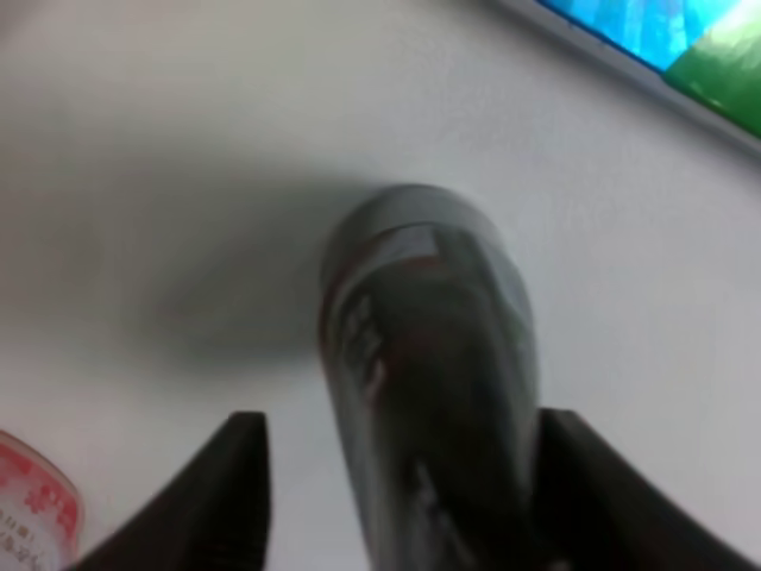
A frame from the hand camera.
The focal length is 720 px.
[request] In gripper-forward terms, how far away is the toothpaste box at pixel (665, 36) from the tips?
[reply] 2.7 centimeters.
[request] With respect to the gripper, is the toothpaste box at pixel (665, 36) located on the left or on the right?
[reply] I'm going with right.
